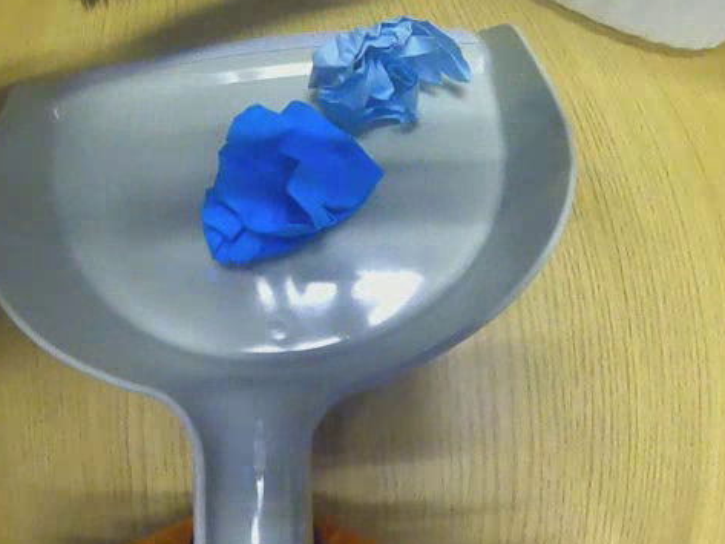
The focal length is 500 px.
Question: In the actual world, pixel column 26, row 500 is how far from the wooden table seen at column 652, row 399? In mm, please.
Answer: About 250mm apart.

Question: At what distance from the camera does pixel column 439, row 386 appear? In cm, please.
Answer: Pixel column 439, row 386 sits about 15.9cm away.

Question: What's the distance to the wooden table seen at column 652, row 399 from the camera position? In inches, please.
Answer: Maybe 6.2in.

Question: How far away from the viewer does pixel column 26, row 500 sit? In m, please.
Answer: That's 0.141m.

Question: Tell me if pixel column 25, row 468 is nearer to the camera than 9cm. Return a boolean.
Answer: false

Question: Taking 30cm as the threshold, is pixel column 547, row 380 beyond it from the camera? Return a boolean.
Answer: false

